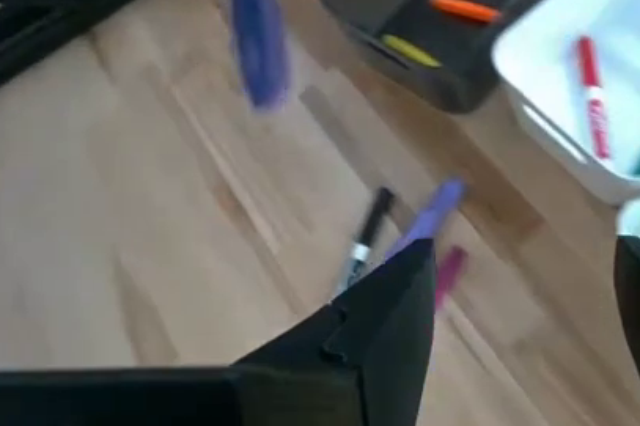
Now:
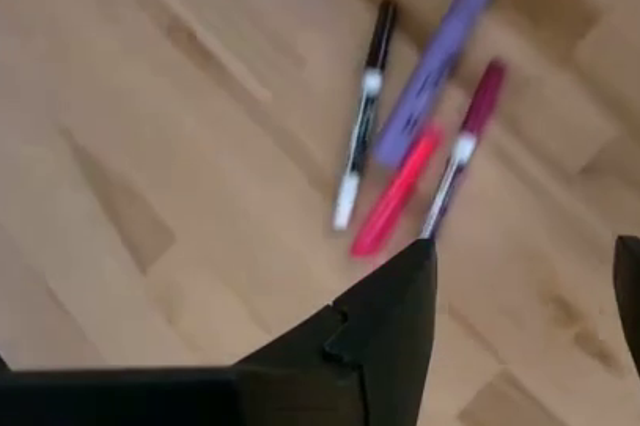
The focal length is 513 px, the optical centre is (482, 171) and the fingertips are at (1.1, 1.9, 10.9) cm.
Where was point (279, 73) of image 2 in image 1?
[292, 233]
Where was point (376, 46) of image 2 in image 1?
[369, 225]
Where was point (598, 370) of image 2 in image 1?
out of view
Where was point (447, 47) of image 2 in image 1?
[421, 235]
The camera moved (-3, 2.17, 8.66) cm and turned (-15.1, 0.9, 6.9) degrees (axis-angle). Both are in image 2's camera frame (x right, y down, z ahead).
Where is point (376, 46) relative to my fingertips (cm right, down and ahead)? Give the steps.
Same point in image 1: (369, 225)
Lens distortion: small
With the camera's turn undone = (369, 225) rotated by (15.1, -0.9, -6.9) degrees = (359, 103)
Disparity in y = 103 - 46 = 57 px
Pixels from centre = 103 - 171 = -68 px
Depth = (focal length * move down - pixels from centre * move ahead) / disparity = (513 * 2.17 - (-68) * 8.66) / 57 = (1113.21 - (-588.88)) / 57 = 1702.09 / 57 = 29.9 cm
Right of the camera = (x - centre x) * depth / focal length = (376 - 482) * 29.9 / 513 = -6.2 cm
Down from the camera = (y - centre y) * depth / focal length = (46 - 171) * 29.9 / 513 = -7.3 cm
From the fingertips = (right, down, depth) - fingertips = (-6.2, -7.3, 29.9) - (1.1, 1.9, 10.9) = (-7.3, -9.2, 19.0) cm
Between the fingers? no
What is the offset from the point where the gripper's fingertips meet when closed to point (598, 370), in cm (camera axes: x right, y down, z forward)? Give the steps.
Same point in image 1: out of view, so can't triangulate
Depth ~ 26.5 cm
Right of the camera = (x - centre x) * depth / focal length = (598 - 482) * 26.5 / 513 = 6.0 cm
Down from the camera = (y - centre y) * depth / focal length = (370 - 171) * 26.5 / 513 = 10.3 cm
From the fingertips = (right, down, depth) - fingertips = (6.0, 10.3, 26.5) - (1.1, 1.9, 10.9) = (4.9, 8.4, 15.6) cm
Between the fingers? no
